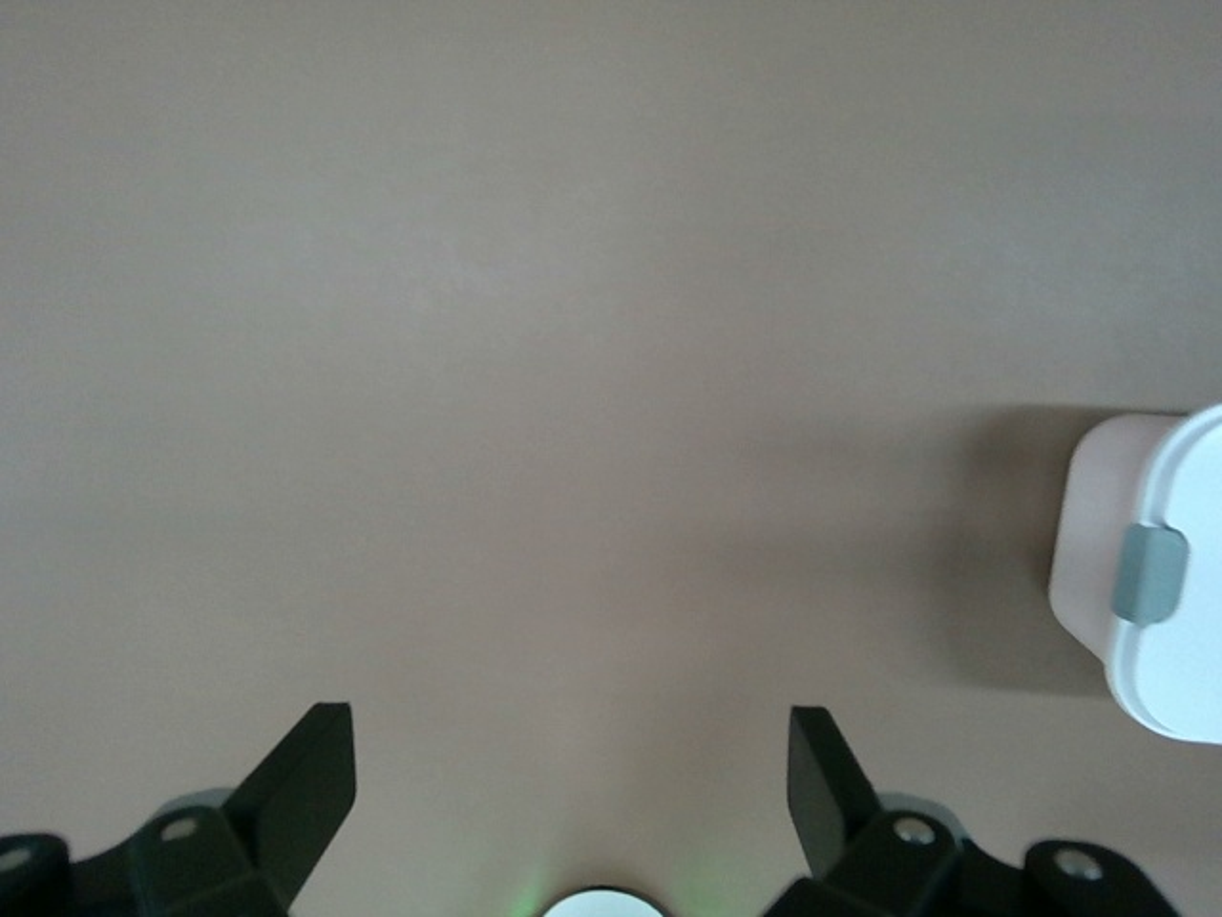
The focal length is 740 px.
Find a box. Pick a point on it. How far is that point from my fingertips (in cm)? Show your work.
Where the fingertips would meet: pixel (570, 746), depth ≈ 16.4 cm
Box: pixel (1165, 574), depth ≈ 48.0 cm
Ahead = object depth − fingertip depth = 48.0 − 16.4 = 31.6 cm
Right of the fingertips ≈ 37.0 cm
Down from the fingertips ≈ 0.8 cm
Straight-line distance = √(ahead² + right² + down²) = √(31.6² + 37.0² + 0.8²) = 48.7 cm
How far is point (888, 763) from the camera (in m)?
0.68
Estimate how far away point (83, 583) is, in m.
0.68
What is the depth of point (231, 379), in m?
0.64
